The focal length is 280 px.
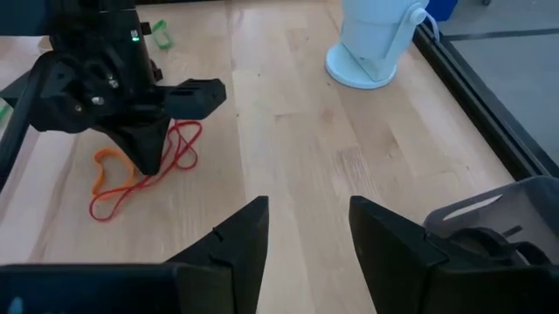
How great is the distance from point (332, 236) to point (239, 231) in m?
0.21

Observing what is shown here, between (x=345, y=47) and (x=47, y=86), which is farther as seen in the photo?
(x=345, y=47)

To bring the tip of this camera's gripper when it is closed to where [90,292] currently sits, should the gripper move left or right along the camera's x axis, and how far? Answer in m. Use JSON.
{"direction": "left", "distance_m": 0.035}

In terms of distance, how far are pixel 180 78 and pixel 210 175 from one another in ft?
0.56

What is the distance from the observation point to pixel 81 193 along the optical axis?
11.36 inches

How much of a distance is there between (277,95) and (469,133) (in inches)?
9.77

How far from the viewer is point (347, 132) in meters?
0.35

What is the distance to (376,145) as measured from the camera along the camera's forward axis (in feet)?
1.10

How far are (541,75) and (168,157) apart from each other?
2.35 meters

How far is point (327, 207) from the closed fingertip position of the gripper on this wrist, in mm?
185

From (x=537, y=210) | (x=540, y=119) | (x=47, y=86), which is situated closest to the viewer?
(x=47, y=86)

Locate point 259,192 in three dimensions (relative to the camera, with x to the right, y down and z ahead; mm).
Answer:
(-22, 35, 295)

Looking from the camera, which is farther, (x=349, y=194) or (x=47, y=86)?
(x=349, y=194)

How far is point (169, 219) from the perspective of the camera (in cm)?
27.5

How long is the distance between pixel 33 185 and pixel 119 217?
0.11 meters

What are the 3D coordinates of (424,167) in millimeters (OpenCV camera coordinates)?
(163, 9, 319)

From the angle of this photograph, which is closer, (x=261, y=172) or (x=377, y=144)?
(x=261, y=172)

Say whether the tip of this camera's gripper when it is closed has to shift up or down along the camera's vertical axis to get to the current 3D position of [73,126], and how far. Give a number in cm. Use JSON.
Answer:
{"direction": "up", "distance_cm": 4.2}

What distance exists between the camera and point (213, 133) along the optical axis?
13.36 inches

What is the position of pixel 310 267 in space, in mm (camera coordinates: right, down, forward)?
(26, 98, 253)

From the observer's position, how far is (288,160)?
1.047ft

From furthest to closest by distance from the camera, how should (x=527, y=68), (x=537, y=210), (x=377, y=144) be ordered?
(x=527, y=68) → (x=377, y=144) → (x=537, y=210)

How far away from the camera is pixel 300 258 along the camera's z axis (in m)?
0.26

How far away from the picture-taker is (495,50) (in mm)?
1920

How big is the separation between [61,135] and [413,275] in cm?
39.8

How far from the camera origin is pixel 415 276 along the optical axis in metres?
0.06

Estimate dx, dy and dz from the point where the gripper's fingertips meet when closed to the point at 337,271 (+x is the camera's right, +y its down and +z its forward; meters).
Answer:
(0.040, 0.083, 0.142)
